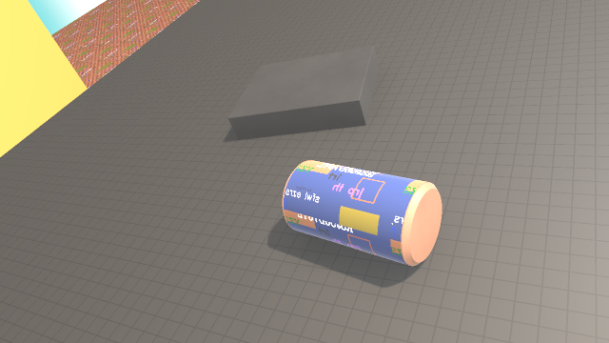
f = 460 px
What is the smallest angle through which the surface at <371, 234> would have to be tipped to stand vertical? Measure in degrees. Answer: 21
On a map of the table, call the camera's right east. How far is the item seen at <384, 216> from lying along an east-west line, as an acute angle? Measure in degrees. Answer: 35
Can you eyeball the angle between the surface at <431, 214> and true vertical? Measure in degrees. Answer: 0
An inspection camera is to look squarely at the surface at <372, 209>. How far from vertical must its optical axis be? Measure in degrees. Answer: 35
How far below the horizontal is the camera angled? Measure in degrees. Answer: 36
